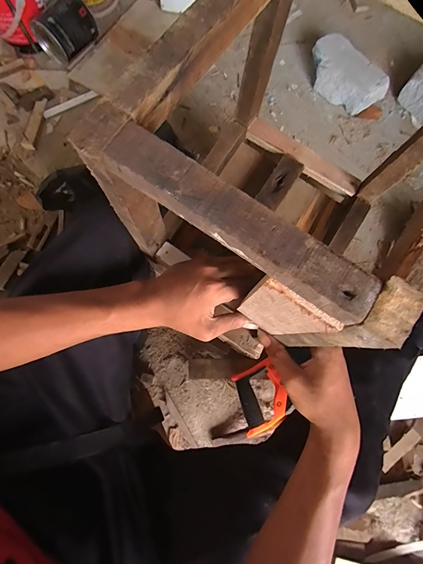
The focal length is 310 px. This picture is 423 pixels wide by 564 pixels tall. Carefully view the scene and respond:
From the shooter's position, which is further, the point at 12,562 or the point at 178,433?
the point at 178,433

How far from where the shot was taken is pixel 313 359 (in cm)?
32.4

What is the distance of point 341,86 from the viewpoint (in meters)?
0.790

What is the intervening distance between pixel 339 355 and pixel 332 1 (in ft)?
3.666

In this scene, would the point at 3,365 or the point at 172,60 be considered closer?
the point at 172,60

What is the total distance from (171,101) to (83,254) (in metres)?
0.223

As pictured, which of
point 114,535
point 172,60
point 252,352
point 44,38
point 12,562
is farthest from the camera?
point 44,38

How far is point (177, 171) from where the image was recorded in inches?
6.70

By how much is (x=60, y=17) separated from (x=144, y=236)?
2.726 feet

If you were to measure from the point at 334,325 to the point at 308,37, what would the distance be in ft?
3.396

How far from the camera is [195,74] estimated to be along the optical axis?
0.687 feet

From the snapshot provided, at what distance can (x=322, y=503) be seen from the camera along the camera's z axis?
0.958 feet

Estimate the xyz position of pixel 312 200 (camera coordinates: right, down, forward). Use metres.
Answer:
(0.145, -0.117, 0.441)

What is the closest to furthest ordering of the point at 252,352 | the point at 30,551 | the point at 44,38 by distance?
the point at 30,551
the point at 252,352
the point at 44,38

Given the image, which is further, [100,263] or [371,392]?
[371,392]

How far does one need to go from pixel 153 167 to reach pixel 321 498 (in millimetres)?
327

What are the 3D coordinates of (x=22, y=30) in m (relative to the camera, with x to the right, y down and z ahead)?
(-0.484, -0.646, 0.786)

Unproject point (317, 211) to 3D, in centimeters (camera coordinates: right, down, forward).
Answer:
(15.2, -10.1, 43.7)

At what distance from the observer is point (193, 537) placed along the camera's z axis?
368 mm

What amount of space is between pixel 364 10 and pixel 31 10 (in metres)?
0.914

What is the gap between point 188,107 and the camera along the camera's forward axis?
814mm

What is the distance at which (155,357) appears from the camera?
72.3cm

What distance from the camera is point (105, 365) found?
0.384m
